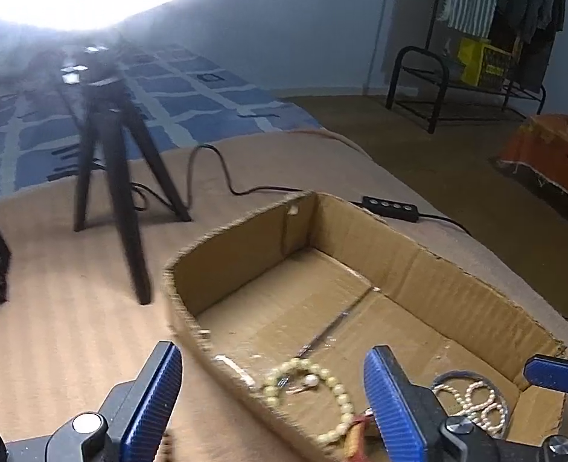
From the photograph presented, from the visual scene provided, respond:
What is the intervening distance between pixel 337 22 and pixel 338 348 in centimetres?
186.5

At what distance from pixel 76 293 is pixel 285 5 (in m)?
1.67

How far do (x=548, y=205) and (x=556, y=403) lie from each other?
4.940 feet

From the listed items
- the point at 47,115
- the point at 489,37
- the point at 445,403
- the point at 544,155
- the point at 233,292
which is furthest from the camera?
the point at 489,37

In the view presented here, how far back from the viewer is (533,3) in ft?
4.72

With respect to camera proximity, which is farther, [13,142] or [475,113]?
[475,113]

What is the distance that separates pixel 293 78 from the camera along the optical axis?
5.860 feet

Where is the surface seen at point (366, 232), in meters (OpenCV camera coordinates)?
(0.069, 0.001, 0.310)

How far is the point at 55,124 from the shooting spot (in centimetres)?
59.8

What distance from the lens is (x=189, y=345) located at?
0.787ft

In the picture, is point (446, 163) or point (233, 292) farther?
point (446, 163)

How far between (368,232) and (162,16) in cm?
141.4

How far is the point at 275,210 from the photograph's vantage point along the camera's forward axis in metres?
0.30

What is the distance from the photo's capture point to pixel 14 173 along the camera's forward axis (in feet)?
1.46

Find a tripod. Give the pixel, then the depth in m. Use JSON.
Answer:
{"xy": [112, 177], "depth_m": 0.260}

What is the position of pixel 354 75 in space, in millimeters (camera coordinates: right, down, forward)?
(404, -888, 1963)

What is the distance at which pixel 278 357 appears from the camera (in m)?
0.25

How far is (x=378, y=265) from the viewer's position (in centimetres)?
31.1
